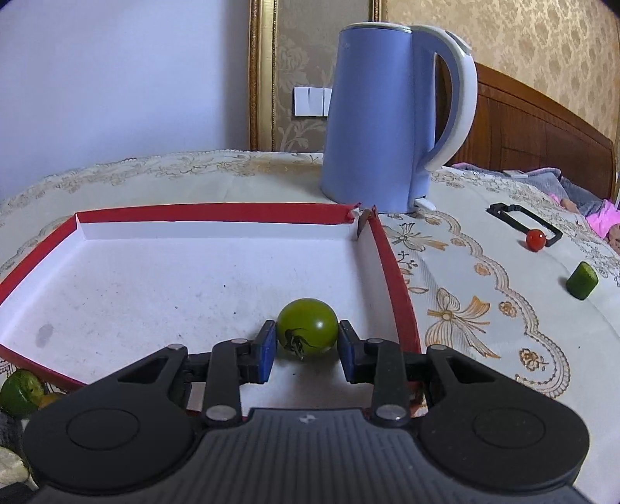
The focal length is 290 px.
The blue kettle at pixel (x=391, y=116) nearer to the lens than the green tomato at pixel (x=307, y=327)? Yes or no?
No
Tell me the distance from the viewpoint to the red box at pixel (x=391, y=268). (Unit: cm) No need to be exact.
18 cm
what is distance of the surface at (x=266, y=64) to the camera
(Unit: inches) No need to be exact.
26 in
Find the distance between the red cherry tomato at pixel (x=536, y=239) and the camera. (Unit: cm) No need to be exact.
26 cm
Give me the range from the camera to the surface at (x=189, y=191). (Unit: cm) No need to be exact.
37 cm
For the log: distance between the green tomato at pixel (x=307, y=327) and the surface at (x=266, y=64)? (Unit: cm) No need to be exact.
77 cm
